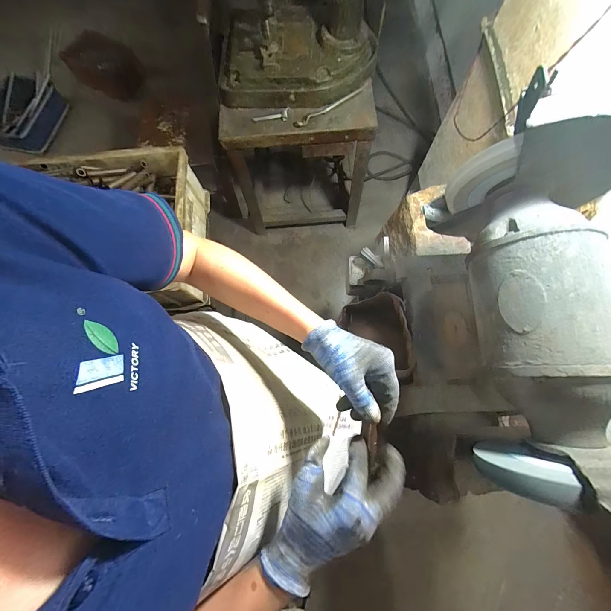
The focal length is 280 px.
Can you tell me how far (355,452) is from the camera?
30.4 centimetres

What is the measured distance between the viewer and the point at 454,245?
0.76 meters

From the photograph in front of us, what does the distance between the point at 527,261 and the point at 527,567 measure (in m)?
1.42

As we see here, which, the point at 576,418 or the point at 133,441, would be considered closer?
the point at 133,441

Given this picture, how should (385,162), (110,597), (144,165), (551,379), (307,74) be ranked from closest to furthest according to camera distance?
(110,597), (551,379), (144,165), (307,74), (385,162)

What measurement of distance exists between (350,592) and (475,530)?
0.60 metres

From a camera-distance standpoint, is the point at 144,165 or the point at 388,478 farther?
the point at 144,165

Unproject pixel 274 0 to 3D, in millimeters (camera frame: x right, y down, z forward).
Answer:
(-91, -895, 825)

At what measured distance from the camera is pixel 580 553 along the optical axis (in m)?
1.04

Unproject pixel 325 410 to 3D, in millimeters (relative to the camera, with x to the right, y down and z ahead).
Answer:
(36, 193, 517)

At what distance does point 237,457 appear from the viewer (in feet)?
0.87

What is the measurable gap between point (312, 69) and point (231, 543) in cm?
116.6

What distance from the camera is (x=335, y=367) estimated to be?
30.1 centimetres

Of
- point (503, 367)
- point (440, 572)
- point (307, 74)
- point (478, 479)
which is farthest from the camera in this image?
point (440, 572)

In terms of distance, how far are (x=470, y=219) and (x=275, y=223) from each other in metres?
1.08

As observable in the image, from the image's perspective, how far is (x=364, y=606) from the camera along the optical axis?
118.4cm

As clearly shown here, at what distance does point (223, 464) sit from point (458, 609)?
1522 mm

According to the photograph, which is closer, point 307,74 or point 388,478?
point 388,478

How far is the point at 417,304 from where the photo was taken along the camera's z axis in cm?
60.4

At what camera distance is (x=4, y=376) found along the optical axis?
0.10 m

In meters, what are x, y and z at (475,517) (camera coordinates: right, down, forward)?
(0.717, 0.893, 1.183)

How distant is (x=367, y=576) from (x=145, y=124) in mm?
2205

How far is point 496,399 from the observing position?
1.695 ft
